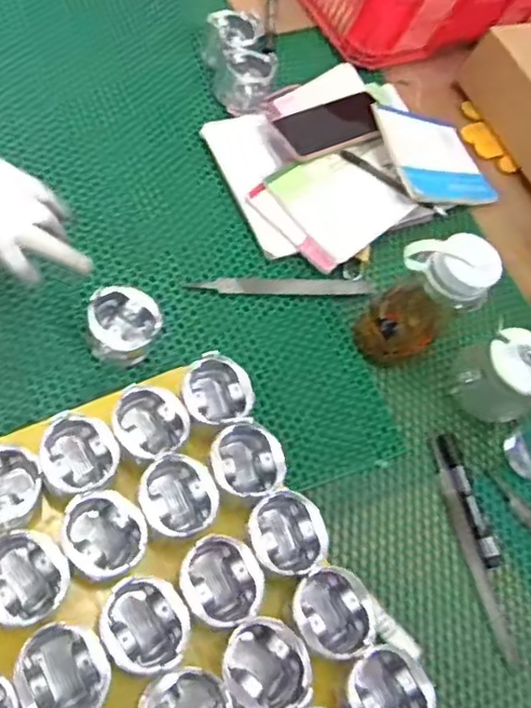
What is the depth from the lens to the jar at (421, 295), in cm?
65.1
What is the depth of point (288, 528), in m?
0.540
